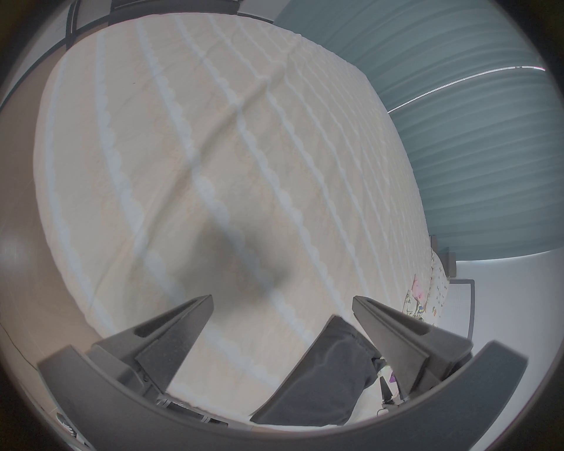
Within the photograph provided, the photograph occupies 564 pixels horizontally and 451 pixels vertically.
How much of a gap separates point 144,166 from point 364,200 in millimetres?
358

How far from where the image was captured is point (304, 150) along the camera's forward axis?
0.215 metres

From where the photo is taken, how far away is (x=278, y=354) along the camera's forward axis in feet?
0.509

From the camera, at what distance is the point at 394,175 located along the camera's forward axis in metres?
0.474

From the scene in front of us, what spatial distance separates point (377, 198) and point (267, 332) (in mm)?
376

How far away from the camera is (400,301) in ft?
1.347

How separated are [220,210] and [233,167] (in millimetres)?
50

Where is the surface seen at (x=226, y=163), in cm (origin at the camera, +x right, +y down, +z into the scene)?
(-5.8, -6.5, 14.9)

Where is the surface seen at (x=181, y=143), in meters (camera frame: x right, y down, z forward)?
(-0.098, -0.082, 0.124)

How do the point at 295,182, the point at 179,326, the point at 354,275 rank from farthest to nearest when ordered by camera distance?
the point at 354,275 → the point at 295,182 → the point at 179,326

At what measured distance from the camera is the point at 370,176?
0.338m

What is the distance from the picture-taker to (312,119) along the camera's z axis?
0.238 m

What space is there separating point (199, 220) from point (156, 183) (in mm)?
52

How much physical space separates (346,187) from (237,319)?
0.267 m

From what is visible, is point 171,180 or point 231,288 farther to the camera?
point 231,288

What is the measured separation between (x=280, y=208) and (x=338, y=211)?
113 millimetres

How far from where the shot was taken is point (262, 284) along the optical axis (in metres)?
0.157

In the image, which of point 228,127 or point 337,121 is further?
point 337,121

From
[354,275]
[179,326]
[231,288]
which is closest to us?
[179,326]

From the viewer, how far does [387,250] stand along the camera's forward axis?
0.354 metres

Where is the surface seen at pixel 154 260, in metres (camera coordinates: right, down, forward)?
(-0.107, 0.030, 0.105)

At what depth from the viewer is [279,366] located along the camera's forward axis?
0.153m

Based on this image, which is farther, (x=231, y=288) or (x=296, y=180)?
(x=296, y=180)
